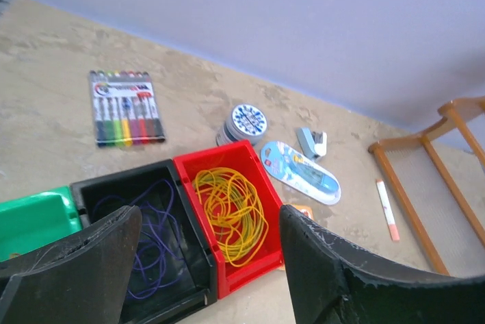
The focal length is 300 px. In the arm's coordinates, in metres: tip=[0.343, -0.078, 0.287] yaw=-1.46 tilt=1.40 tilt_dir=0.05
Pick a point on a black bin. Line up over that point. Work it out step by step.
Black bin: at (176, 262)
Going straight down, the gripper lands at: (147, 290)
Error right in the image ~ 0.033 m
Error up in the image ~ 0.037 m
Image right, in the arm's axes = (cos(yaw), sin(yaw)) = (cos(-1.46), sin(-1.46)) = (0.111, -0.994)
Image up, in the arm's axes = (-sin(yaw), cos(yaw)) = (0.994, 0.111)
Move = error right * image right + error up * image up = 0.033 * (0.111, -0.994) + 0.037 * (0.994, 0.111) = (0.040, -0.029) m
Target = tip + move = (0.343, -0.078) + (0.040, -0.029) = (0.383, -0.107) m
Distance to move = sqrt(0.040**2 + (-0.029)**2) = 0.049 m
Lined up before the move (within 0.02 m)? 0.049 >= 0.02, so no
